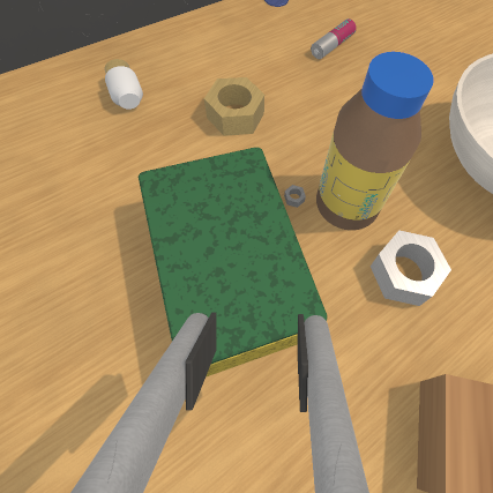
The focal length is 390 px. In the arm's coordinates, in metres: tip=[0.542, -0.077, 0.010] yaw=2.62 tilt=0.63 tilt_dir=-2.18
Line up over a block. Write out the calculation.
Block: pixel (480, 439)
Spot straight below the gripper: (255, 366)
Gap right in the image: about 0.105 m
Gap up in the image: about -0.033 m
Image right, in the arm's axes = (cos(yaw), sin(yaw)) = (cos(2.62), sin(2.62)) = (-0.867, 0.498)
Image up, in the arm's axes = (-sin(yaw), cos(yaw)) = (-0.498, -0.867)
Move = gap right * image right + gap up * image up = 0.105 * (-0.867, 0.498) + (-0.033) * (-0.498, -0.867) = (-0.075, 0.081) m
Target = tip + move = (0.542, -0.077) + (-0.075, 0.081) = (0.467, 0.004) m
Length of the move = sqrt((-0.075)^2 + 0.081^2) = 0.110 m
Already lined up (within 0.02 m)? 0.110 >= 0.02, so no
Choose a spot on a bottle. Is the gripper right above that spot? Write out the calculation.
Bottle: pixel (373, 141)
Spot straight below the gripper: (255, 366)
Gap right in the image: about 0.051 m
Gap up in the image: about 0.094 m
Image right, in the arm's axes = (cos(yaw), sin(yaw)) = (cos(2.62), sin(2.62)) = (-0.867, 0.498)
Image up, in the arm's axes = (-sin(yaw), cos(yaw)) = (-0.498, -0.867)
Move = gap right * image right + gap up * image up = 0.051 * (-0.867, 0.498) + 0.094 * (-0.498, -0.867) = (-0.091, -0.056) m
Target = tip + move = (0.542, -0.077) + (-0.091, -0.056) = (0.451, -0.133) m
Length of the move = sqrt((-0.091)^2 + (-0.056)^2) = 0.107 m
Lined up (within 0.02 m)? 0.107 >= 0.02, so no
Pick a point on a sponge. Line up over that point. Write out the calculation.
Sponge: pixel (229, 254)
Spot straight below the gripper: (255, 366)
Gap right in the image: about -0.017 m
Gap up in the image: about 0.050 m
Image right, in the arm's axes = (cos(yaw), sin(yaw)) = (cos(2.62), sin(2.62)) = (-0.867, 0.498)
Image up, in the arm's axes = (-sin(yaw), cos(yaw)) = (-0.498, -0.867)
Move = gap right * image right + gap up * image up = -0.017 * (-0.867, 0.498) + 0.050 * (-0.498, -0.867) = (-0.010, -0.052) m
Target = tip + move = (0.542, -0.077) + (-0.010, -0.052) = (0.532, -0.129) m
Length of the move = sqrt((-0.010)^2 + (-0.052)^2) = 0.053 m
Already lined up (within 0.02 m)? 0.053 >= 0.02, so no
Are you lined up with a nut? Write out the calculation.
Nut: pixel (297, 192)
Spot straight below the gripper: (255, 366)
Gap right in the image: about 0.022 m
Gap up in the image: about 0.115 m
Image right, in the arm's axes = (cos(yaw), sin(yaw)) = (cos(2.62), sin(2.62)) = (-0.867, 0.498)
Image up, in the arm's axes = (-sin(yaw), cos(yaw)) = (-0.498, -0.867)
Move = gap right * image right + gap up * image up = 0.022 * (-0.867, 0.498) + 0.115 * (-0.498, -0.867) = (-0.076, -0.089) m
Target = tip + move = (0.542, -0.077) + (-0.076, -0.089) = (0.466, -0.166) m
Length of the move = sqrt((-0.076)^2 + (-0.089)^2) = 0.117 m
Lined up (within 0.02 m)? 0.117 >= 0.02, so no
